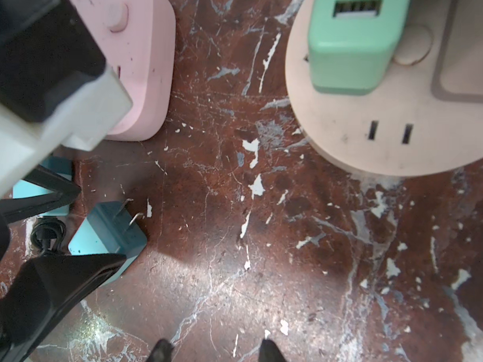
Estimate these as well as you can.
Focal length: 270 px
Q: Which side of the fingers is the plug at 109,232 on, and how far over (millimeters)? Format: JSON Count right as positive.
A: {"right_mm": -67}
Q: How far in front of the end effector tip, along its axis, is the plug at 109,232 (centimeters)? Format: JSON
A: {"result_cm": 9.2}
